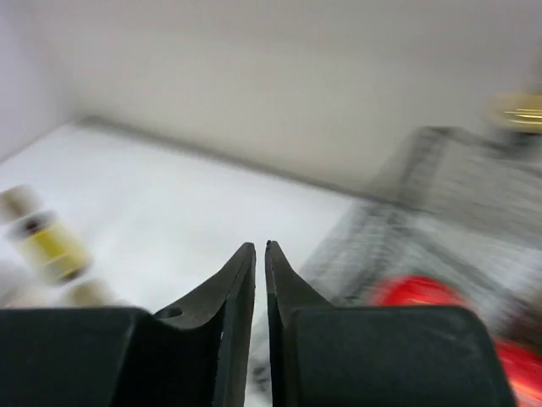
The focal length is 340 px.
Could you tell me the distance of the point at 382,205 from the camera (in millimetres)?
552

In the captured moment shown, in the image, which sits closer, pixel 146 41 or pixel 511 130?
pixel 511 130

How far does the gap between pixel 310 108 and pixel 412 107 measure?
0.484 ft

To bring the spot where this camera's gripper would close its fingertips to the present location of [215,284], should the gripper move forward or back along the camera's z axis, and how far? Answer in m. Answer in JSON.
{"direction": "back", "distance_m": 0.053}

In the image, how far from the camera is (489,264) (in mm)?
460

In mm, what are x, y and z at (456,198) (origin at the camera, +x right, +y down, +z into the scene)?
(287, -11, 518)

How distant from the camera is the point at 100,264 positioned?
493 mm

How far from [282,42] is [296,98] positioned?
0.275 ft

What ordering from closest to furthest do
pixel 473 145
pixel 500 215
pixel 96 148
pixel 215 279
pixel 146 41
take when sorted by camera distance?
pixel 215 279
pixel 473 145
pixel 500 215
pixel 146 41
pixel 96 148

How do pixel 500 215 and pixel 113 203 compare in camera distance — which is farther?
pixel 113 203

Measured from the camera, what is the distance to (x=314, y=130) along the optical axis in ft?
1.777

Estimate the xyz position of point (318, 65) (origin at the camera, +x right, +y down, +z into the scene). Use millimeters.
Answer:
(65, -197, 469)

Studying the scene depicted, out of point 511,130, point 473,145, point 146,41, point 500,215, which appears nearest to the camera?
point 511,130

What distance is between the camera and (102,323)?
3.3cm

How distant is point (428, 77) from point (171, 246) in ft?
1.400

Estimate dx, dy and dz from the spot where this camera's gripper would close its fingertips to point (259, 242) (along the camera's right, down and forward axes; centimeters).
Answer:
(-1.5, 3.7, 35.7)

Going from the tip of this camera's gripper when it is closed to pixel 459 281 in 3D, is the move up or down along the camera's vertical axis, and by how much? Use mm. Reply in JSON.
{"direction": "down", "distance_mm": 81}

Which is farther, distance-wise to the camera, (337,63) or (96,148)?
(96,148)

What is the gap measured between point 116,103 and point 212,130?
231 millimetres

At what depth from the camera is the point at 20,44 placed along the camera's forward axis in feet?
2.191

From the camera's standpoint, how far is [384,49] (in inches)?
16.63

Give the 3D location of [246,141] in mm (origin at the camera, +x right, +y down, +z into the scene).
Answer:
(-47, -118, 614)

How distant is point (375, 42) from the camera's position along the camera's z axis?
421mm

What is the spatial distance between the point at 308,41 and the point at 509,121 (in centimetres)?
33.5

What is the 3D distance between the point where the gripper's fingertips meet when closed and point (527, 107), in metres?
0.161

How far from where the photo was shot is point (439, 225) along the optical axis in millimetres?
514

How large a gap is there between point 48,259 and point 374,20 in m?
0.512
